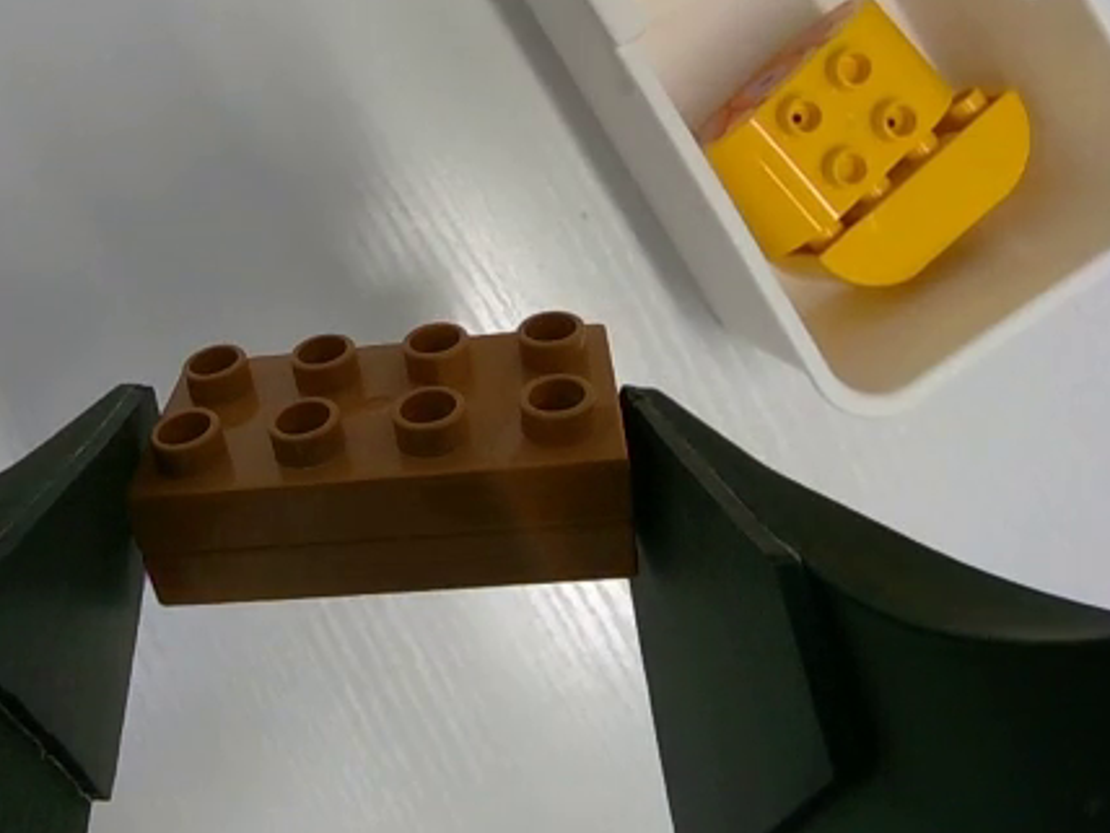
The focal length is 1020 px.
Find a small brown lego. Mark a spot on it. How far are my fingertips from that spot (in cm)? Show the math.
Where the fingertips would meet: at (385, 413), depth: about 14.9 cm
Small brown lego: at (447, 458), depth: about 12.3 cm
Forward = object depth - fingertip depth = 12.3 - 14.9 = -2.6 cm
Right of the fingertips: about 0.8 cm
Down from the fingertips: about 0.2 cm
Distance = sqrt(forward^2 + right^2 + down^2) = sqrt((-2.6)^2 + 0.8^2 + 0.2^2) = 2.7 cm
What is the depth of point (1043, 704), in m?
0.050
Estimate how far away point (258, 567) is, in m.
0.130
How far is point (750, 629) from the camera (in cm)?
9.0
